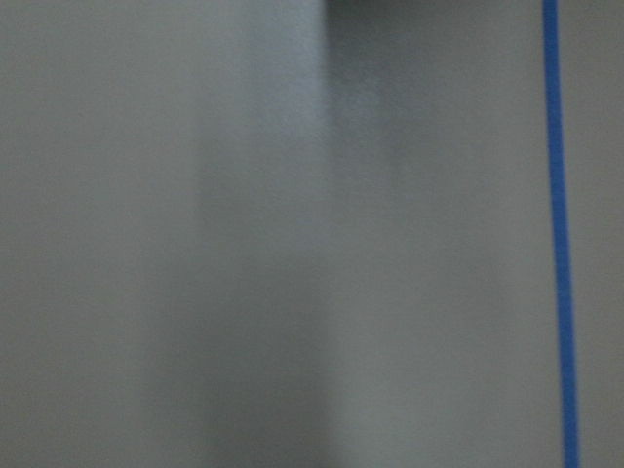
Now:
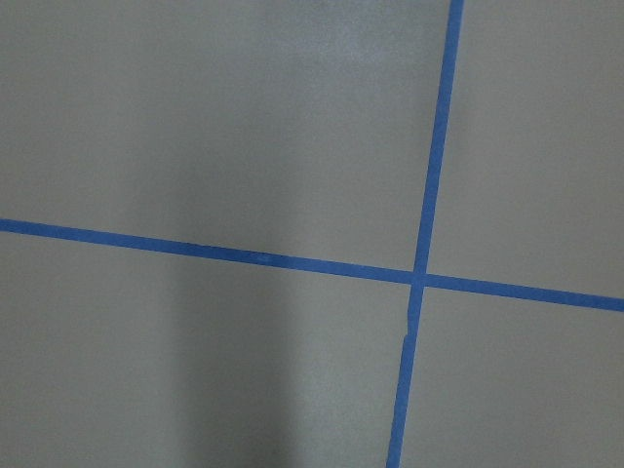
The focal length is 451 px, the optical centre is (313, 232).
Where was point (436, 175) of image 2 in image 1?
[572, 373]
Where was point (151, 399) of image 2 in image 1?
out of view
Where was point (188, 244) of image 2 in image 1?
out of view
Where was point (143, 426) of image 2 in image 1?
out of view
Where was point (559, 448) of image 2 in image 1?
out of view
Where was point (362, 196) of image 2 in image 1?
[487, 412]
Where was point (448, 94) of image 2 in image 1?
[566, 273]
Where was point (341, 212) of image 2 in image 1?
[466, 435]
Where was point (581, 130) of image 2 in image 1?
out of view
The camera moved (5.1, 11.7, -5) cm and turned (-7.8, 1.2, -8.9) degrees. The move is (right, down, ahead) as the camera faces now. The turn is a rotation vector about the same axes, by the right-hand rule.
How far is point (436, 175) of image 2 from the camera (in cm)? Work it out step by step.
In image 1: (572, 373)
Lens distortion: small
Corrected for the turn = (572, 373) rotated by (7.8, -1.2, 8.9) degrees = (531, 342)
Parallax in y = 342 - 175 = 167 px
Pixels from centre = 342 - 232 = 110 px
Depth = (focal length · move down - pixels from centre · move ahead) / parallax = (451 · 11.7 - 110 · (-5)) / 167 = (5276.7 - (-550)) / 167 = 5826.7 / 167 = 34.9 cm
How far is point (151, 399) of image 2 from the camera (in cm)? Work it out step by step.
In image 1: out of view, so can't triangulate
Depth by eye ≈ 36.2 cm
